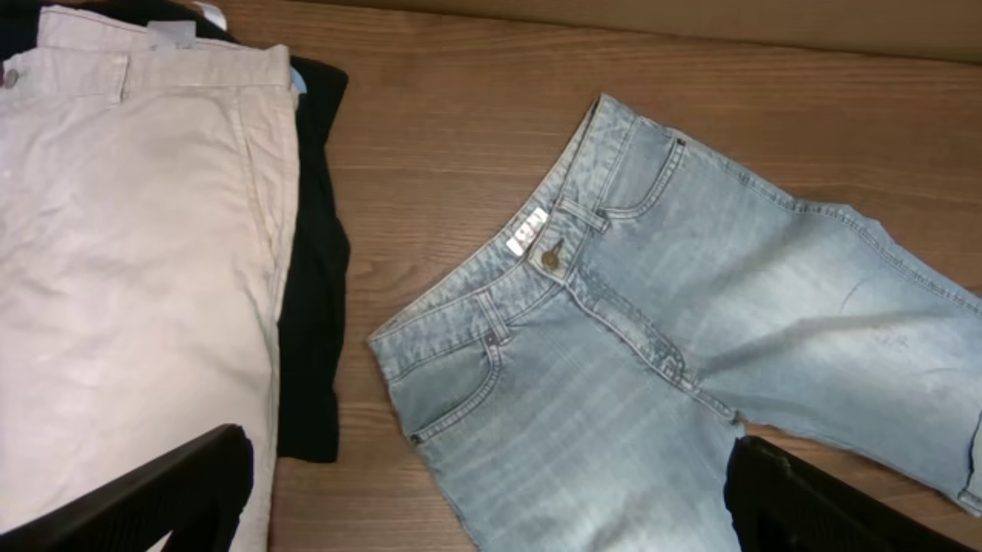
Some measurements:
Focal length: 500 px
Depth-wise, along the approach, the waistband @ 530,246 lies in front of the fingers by 36.8 cm.
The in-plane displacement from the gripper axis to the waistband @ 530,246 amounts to 3.5 cm right and 10.9 cm down.
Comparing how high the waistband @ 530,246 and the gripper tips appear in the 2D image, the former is higher.
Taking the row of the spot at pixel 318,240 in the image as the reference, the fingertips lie below it.
